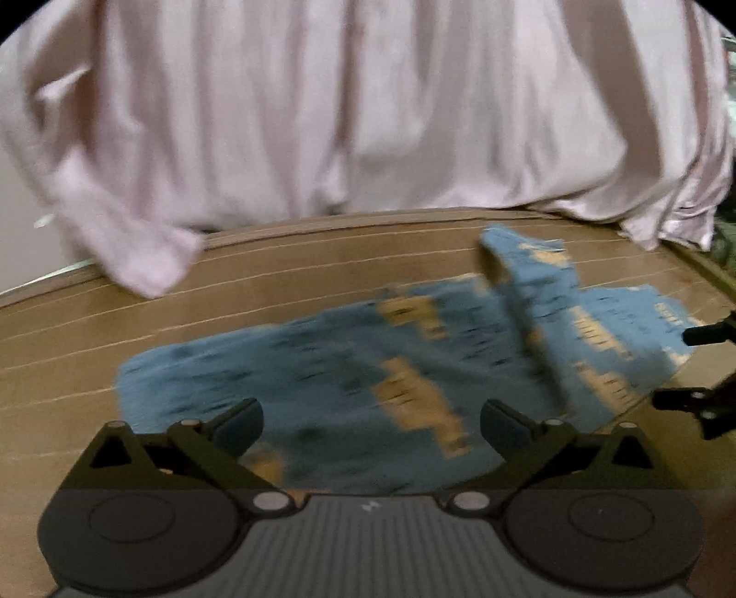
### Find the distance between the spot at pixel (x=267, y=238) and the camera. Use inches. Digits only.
17.7

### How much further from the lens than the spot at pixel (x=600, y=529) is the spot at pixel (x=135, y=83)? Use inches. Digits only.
9.3

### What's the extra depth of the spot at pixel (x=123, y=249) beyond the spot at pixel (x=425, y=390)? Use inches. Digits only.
3.0

